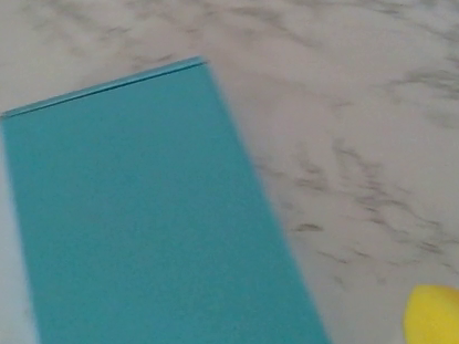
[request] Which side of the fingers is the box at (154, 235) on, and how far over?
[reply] 1.9 cm to the left
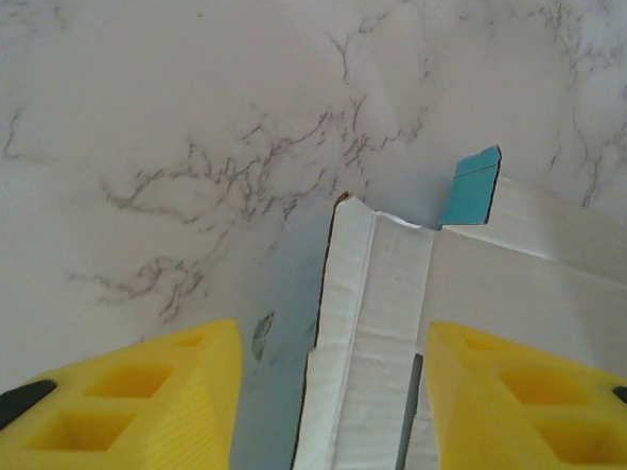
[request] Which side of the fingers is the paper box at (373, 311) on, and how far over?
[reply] 1.3 cm to the right
